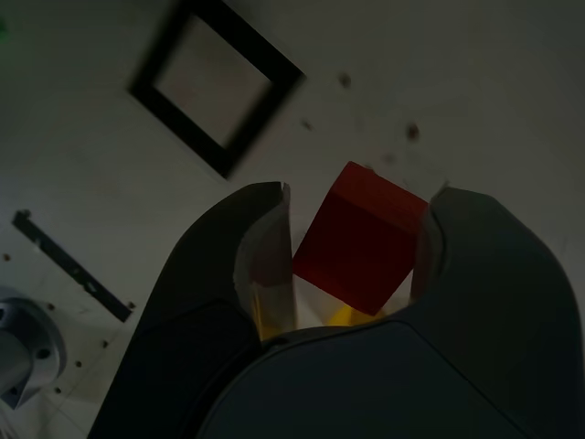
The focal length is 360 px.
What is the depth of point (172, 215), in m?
0.299
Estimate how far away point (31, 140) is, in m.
0.316
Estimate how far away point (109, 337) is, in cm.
35.9
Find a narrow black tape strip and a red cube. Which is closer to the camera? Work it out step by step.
Narrow black tape strip: pixel (21, 221), depth ~ 34.6 cm
Red cube: pixel (356, 251), depth ~ 10.8 cm
Comparison: 10.8 < 34.6
Answer: red cube
